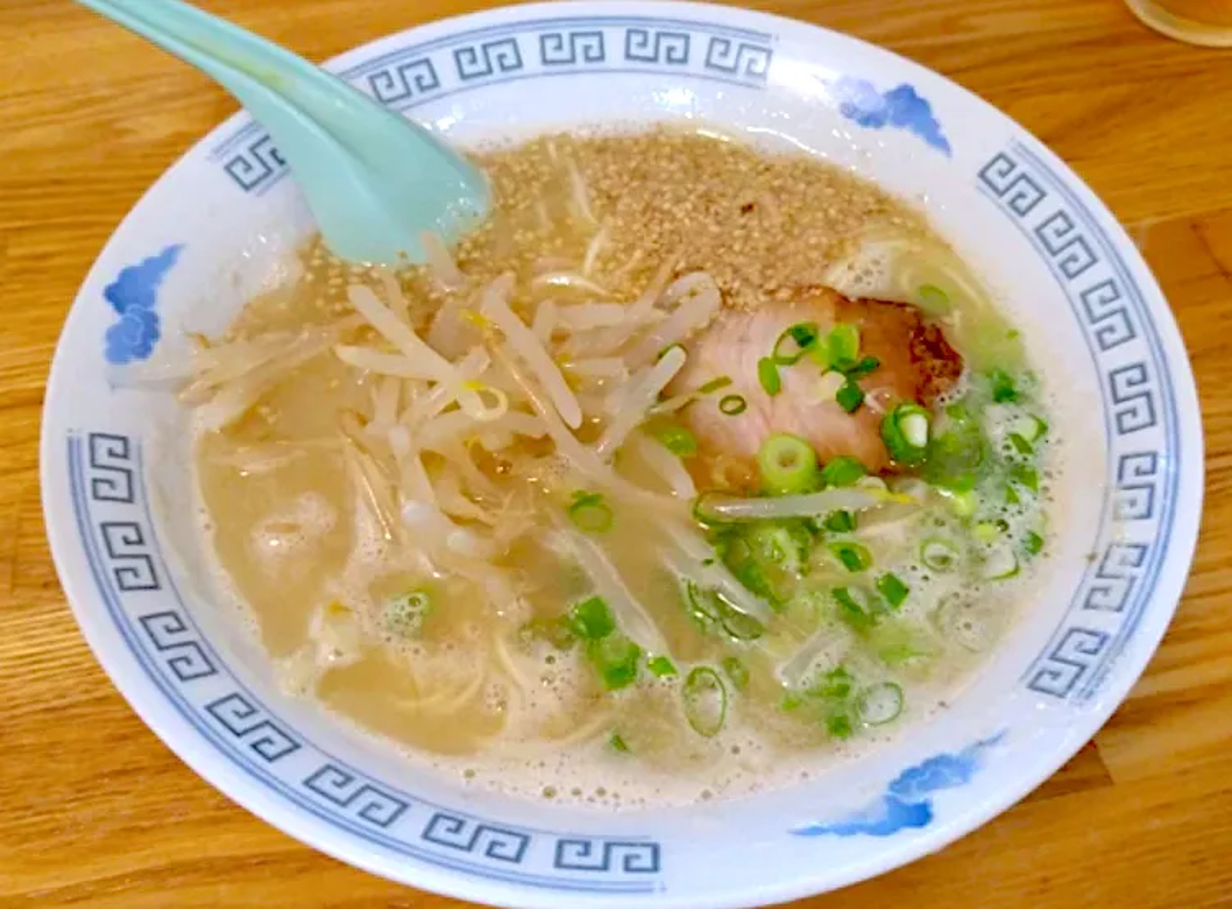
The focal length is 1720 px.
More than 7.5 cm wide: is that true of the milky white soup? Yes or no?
Yes
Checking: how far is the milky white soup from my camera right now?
Approx. 32 cm
